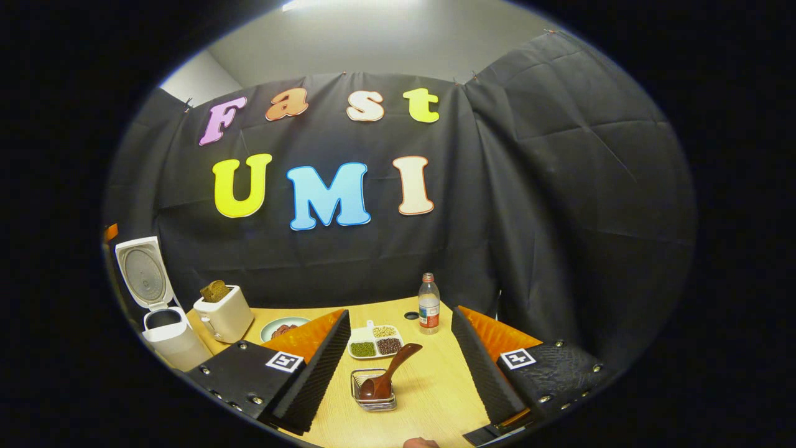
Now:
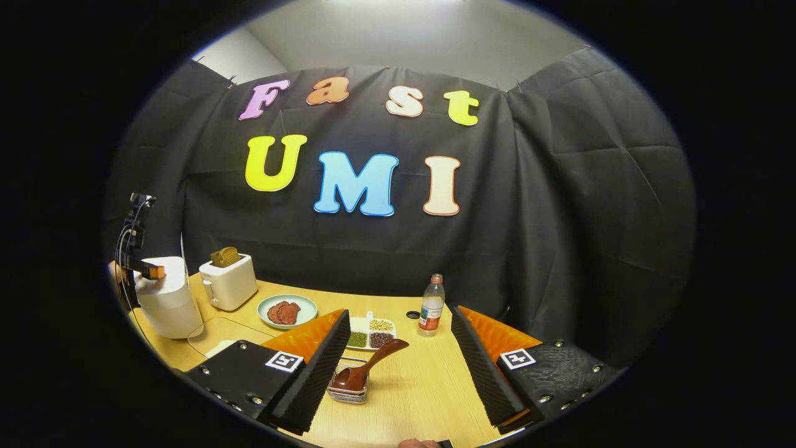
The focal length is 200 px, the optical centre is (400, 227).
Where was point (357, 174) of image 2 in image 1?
[328, 186]
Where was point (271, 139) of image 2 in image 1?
[235, 162]
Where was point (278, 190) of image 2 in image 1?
[251, 214]
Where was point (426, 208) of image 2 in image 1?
[402, 209]
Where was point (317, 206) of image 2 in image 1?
[293, 225]
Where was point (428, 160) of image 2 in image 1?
[396, 162]
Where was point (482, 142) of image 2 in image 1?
[446, 137]
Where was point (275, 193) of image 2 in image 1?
[249, 217]
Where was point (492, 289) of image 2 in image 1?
[481, 277]
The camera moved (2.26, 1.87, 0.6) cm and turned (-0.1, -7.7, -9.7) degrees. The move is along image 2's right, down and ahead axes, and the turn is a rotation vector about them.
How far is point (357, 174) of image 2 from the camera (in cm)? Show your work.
Same point in image 1: (328, 186)
Lens distortion: too large to triangulate
Depth ~ 82.8 cm
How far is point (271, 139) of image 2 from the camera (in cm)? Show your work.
Same point in image 1: (235, 162)
Lens distortion: too large to triangulate
Depth ~ 72.1 cm
